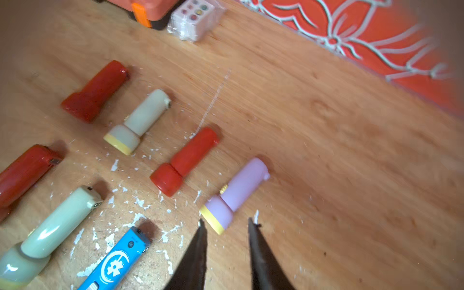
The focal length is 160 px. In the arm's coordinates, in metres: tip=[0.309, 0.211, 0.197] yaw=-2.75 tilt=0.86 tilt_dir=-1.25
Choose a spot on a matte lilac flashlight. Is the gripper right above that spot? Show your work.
Matte lilac flashlight: at (223, 204)
Going straight down, the gripper lands at: (219, 222)
Offset right in the picture ≈ 0.005 m
Offset up in the picture ≈ 0.022 m
Picture right, in the arm's axes = (cos(yaw), sin(yaw)) = (cos(-2.75), sin(-2.75)) = (-0.924, -0.382)
Picture up, in the arm's axes = (-sin(yaw), cos(yaw)) = (0.382, -0.924)
Move = offset right * picture right + offset up * picture up = 0.005 * (-0.924, -0.382) + 0.022 * (0.382, -0.924) = (0.004, -0.022) m
New position = tip + move = (0.309, 0.211) + (0.004, -0.022) = (0.313, 0.189) m
Distance to move = sqrt(0.004^2 + (-0.022)^2) = 0.022 m
Lined up (within 0.02 m)? 0.022 >= 0.02, so no
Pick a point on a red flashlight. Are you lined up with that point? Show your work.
Red flashlight: at (83, 104)
Going straight down, the gripper lands at: (219, 222)
Offset right in the picture ≈ -0.239 m
Offset up in the picture ≈ 0.169 m
Picture right, in the arm's axes = (cos(yaw), sin(yaw)) = (cos(-2.75), sin(-2.75)) = (-0.924, -0.382)
Picture up, in the arm's axes = (-sin(yaw), cos(yaw)) = (0.382, -0.924)
Move = offset right * picture right + offset up * picture up = -0.239 * (-0.924, -0.382) + 0.169 * (0.382, -0.924) = (0.285, -0.065) m
New position = tip + move = (0.309, 0.211) + (0.285, -0.065) = (0.594, 0.146) m
Distance to move = sqrt(0.285^2 + (-0.065)^2) = 0.292 m
Lined up (within 0.02 m)? 0.292 >= 0.02, so no
